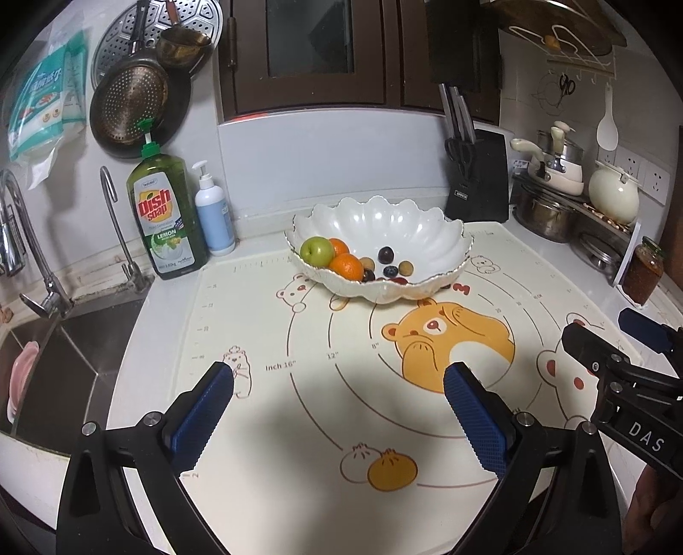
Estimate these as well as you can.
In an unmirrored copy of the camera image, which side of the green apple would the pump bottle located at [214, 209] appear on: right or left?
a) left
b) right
a

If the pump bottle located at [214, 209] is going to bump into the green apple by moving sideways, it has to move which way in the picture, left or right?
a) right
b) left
a

